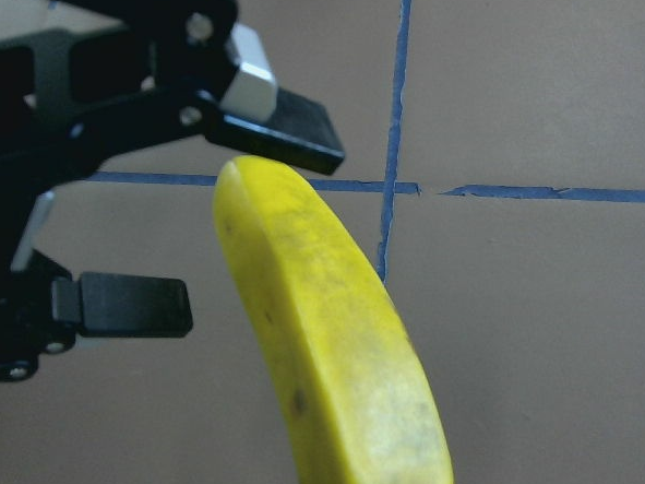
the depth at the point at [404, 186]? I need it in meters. Its depth is about 0.41 m.
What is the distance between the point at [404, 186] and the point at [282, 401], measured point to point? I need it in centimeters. About 29 cm.
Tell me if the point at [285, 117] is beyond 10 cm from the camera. yep
